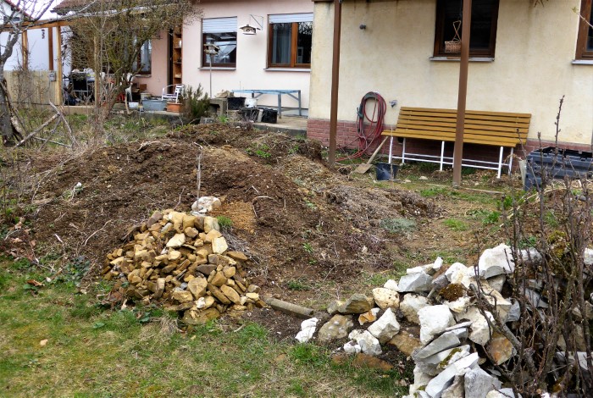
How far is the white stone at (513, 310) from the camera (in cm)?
368.0
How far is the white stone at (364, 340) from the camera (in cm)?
400.8
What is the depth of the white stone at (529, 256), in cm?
378.9
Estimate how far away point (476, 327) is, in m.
3.553
